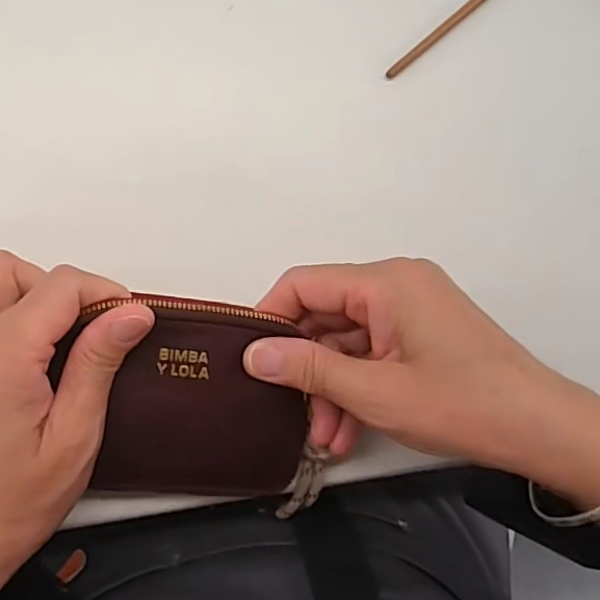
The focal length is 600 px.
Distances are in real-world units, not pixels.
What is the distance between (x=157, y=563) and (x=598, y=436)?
0.217m

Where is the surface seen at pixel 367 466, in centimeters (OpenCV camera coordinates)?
(3.2, 8.1, 29.9)

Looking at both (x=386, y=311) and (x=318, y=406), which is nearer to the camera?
(x=386, y=311)

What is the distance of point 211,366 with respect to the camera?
24.8cm

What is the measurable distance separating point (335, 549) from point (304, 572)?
0.021 metres

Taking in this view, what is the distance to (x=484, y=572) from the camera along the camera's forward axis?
0.420m

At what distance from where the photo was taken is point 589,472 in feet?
0.713

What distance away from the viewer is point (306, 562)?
30.2 centimetres

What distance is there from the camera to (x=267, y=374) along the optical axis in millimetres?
251

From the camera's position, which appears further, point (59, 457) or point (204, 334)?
point (204, 334)

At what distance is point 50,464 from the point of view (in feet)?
0.720

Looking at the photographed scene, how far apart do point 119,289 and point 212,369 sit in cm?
5.1

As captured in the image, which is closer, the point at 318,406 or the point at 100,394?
the point at 100,394

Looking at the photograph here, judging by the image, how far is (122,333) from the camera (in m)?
0.230

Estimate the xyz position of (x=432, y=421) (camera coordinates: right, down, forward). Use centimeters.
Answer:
(4.7, 4.4, 22.3)

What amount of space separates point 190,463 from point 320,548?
94mm

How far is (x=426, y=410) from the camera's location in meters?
0.224

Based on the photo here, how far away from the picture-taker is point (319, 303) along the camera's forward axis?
248 mm

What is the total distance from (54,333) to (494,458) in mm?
166

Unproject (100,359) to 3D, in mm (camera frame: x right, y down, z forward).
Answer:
(-79, 23, 231)

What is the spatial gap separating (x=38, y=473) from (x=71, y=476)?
1.3cm
